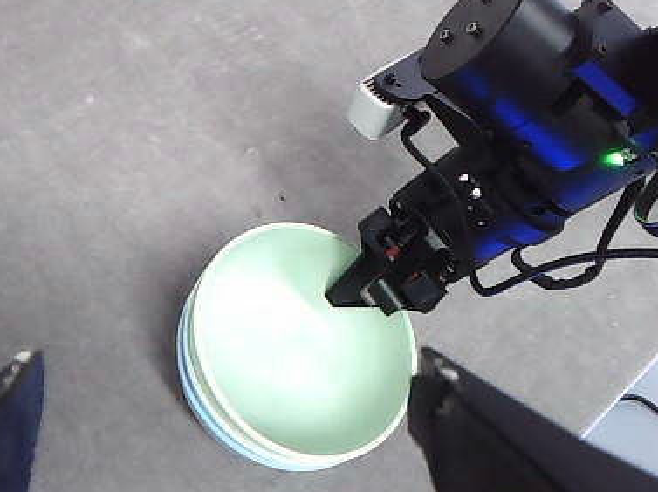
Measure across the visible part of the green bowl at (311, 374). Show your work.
Actual size: about 14.6 cm
Opposite edges: (225, 246), (375, 445)
Size in pixels = sqrt((375 - 225)^2 + (445 - 246)^2) = 249 px
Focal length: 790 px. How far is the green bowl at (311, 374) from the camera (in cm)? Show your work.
Distance from the camera = focal length * actual size / size in pixels = 790 * 14.6 / 249 = 46.3 cm
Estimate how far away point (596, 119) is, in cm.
34.9
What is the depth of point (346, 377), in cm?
47.5
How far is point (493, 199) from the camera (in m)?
0.39
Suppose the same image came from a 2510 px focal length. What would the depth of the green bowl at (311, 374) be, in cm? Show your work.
Distance from the camera = focal length * actual size / size in pixels = 2510 * 14.6 / 249 = 147.2 cm
